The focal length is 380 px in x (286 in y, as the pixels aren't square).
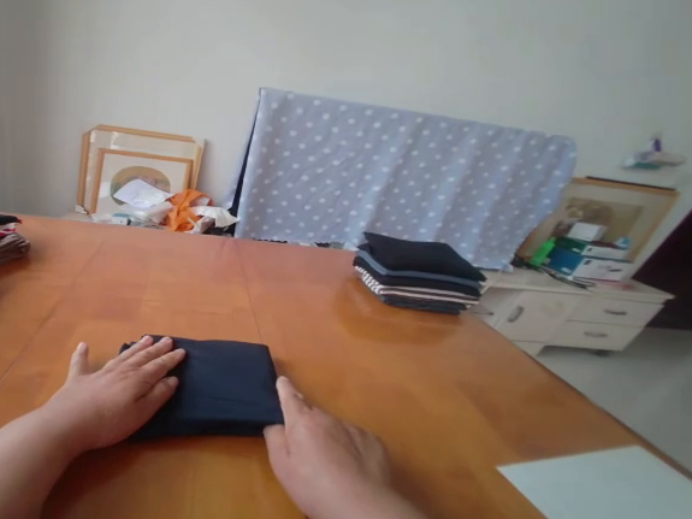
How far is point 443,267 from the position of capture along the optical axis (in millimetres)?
798

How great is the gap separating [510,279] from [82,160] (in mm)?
1996

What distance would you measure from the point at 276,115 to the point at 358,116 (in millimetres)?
314

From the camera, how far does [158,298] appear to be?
57.0cm

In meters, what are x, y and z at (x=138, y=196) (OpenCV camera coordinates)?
(-0.825, -0.340, 1.371)

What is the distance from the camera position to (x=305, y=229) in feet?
5.329

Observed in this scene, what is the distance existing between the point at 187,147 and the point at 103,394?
1.451 m

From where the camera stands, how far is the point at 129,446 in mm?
314

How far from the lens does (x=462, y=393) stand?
22.72 inches

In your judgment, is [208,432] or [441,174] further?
[441,174]

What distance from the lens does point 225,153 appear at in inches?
60.86

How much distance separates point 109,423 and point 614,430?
0.602 m

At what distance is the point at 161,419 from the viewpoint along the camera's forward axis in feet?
1.116

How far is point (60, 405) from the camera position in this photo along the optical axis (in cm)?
27.3

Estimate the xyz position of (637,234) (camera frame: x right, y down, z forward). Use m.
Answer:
(1.438, -0.202, 2.604)

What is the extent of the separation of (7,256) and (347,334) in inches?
23.65

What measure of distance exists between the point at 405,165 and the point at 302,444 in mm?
1479

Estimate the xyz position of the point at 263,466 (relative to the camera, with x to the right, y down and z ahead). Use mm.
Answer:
(-77, 247, 364)

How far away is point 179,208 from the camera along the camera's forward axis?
133.8cm
